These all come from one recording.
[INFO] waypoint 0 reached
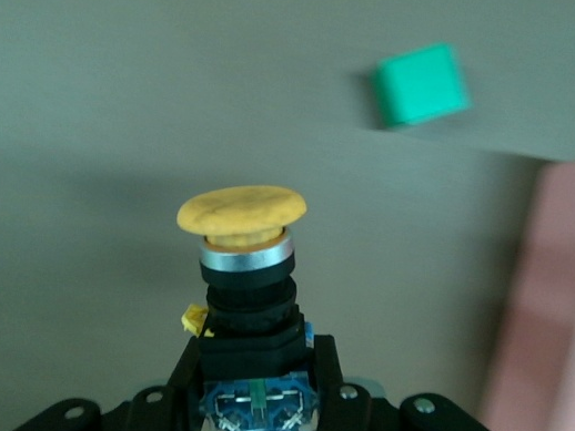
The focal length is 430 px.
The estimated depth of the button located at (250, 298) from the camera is 12.5 cm.
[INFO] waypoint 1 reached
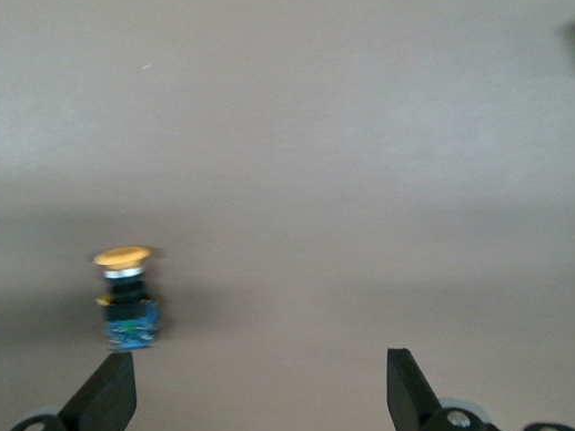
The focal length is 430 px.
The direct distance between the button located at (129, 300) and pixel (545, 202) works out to 37.2 cm.
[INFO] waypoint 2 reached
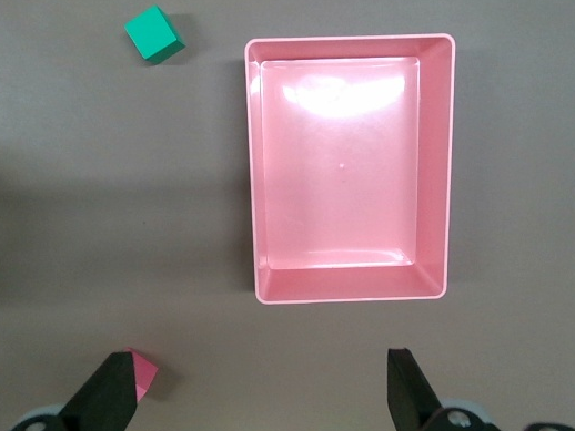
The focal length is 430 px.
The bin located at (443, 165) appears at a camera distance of 52.3 cm.
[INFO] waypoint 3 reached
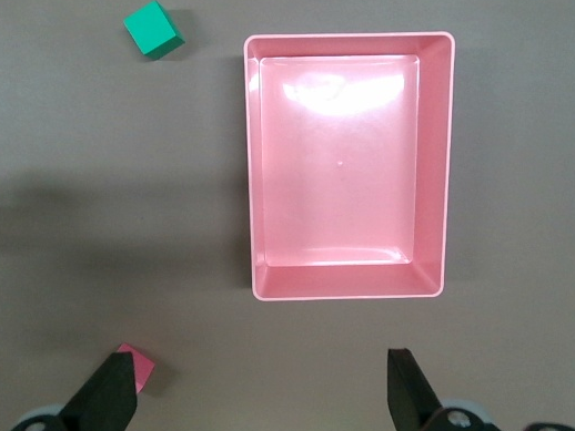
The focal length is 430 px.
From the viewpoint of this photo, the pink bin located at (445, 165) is 51.1 cm away.
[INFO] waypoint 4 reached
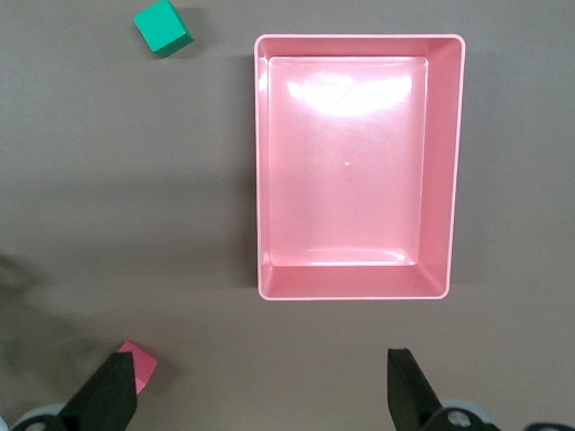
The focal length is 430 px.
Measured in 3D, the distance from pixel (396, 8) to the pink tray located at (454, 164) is 22.8 cm.
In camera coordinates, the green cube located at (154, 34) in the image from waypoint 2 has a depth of 52.6 cm.
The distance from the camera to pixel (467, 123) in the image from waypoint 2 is 59.3 cm.
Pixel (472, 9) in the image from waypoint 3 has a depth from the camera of 55.8 cm.
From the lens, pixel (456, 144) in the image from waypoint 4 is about 50.3 cm away.
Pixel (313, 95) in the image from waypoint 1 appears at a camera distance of 36.3 cm.
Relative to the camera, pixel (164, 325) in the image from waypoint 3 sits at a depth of 66.5 cm.
